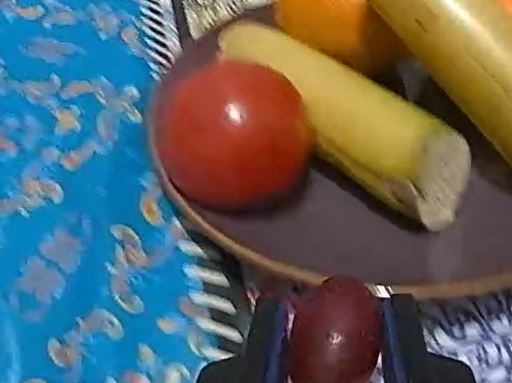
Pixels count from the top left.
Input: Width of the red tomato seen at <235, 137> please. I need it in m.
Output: 0.048 meters
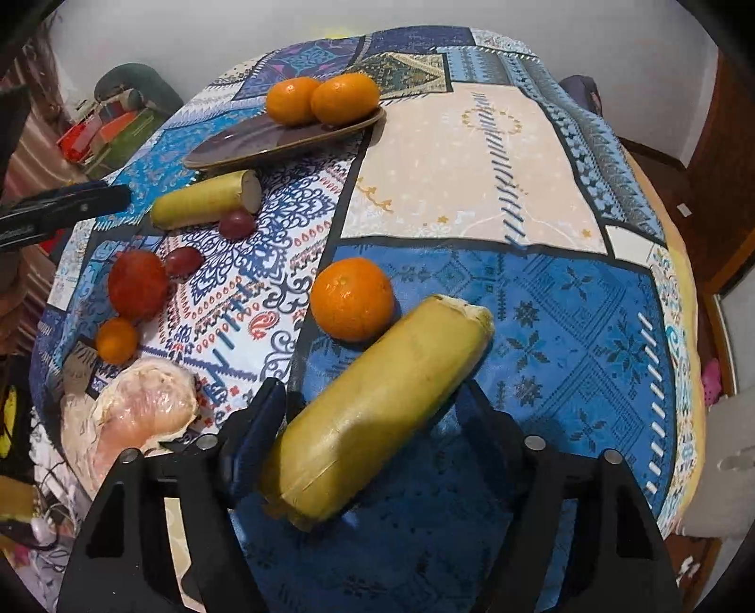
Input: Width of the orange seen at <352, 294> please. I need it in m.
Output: 0.036 meters
